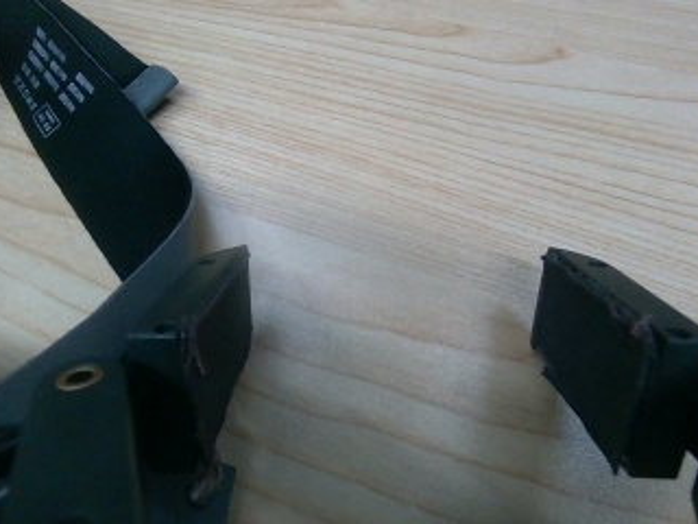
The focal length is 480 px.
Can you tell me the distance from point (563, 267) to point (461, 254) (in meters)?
0.04

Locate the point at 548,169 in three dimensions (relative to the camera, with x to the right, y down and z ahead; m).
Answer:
(0.056, -0.026, 0.133)

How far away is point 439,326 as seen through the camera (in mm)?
110

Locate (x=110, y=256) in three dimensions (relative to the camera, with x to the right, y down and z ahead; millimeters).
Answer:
(-59, -1, 117)

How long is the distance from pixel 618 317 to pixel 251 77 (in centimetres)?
12.7

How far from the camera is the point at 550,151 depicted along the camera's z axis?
0.447 feet

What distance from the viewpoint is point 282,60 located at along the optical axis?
155 millimetres

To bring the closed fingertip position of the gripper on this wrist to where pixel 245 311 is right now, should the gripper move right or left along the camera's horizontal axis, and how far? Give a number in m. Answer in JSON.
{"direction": "left", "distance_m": 0.029}

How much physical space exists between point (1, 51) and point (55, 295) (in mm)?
89

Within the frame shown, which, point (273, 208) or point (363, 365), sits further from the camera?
point (273, 208)

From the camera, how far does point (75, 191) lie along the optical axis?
0.13 meters

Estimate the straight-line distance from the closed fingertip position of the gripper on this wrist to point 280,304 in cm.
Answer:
2.5

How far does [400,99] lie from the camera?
146 mm

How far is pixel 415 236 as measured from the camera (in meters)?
0.12

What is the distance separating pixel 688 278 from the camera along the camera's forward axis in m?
0.12

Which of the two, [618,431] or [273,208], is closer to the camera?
[618,431]

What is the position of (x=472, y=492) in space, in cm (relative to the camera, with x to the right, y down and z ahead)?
(2.4, 4.5, 9.3)

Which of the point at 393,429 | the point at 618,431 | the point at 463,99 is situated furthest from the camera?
the point at 463,99

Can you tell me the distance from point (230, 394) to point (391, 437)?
0.04 m

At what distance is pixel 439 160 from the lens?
134 mm

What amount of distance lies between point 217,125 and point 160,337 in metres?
0.10

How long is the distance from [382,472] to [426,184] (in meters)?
0.07

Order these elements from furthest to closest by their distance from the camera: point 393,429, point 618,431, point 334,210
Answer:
point 334,210 → point 393,429 → point 618,431

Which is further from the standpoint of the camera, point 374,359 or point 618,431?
point 374,359

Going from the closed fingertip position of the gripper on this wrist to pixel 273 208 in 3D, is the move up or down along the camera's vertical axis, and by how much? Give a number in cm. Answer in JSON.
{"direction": "up", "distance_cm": 2.1}

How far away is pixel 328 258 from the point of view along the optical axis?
0.389ft

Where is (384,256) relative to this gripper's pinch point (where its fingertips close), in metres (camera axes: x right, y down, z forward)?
(0.001, -0.008, 0.006)
